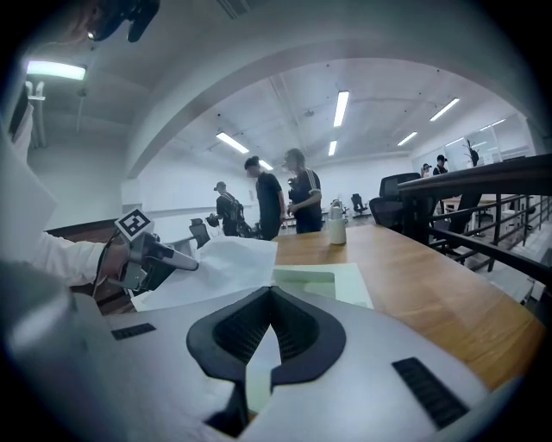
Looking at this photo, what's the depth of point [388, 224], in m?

I'd estimate 0.822 meters.

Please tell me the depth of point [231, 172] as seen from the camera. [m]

Point [231, 172] sits about 4.564 meters away.

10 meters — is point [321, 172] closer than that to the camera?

yep

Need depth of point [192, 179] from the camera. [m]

That's 3.080 meters.

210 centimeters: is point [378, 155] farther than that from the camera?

yep

